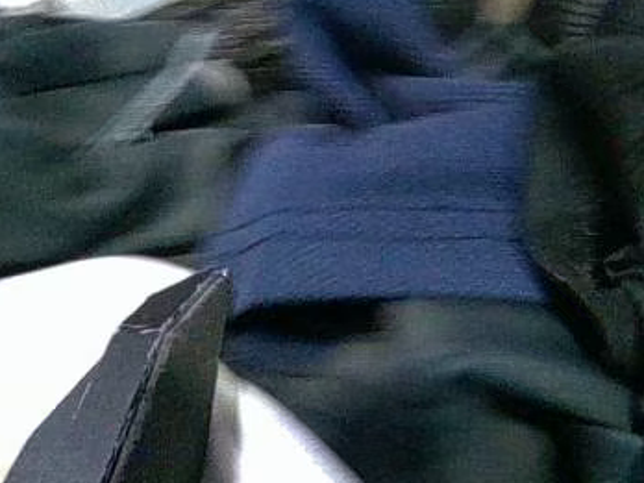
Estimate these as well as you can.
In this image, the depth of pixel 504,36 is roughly 0.22 m.
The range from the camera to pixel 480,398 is 0.10 m.
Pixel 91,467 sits 0.07 m from the camera.
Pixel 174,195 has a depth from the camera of 0.17 m.
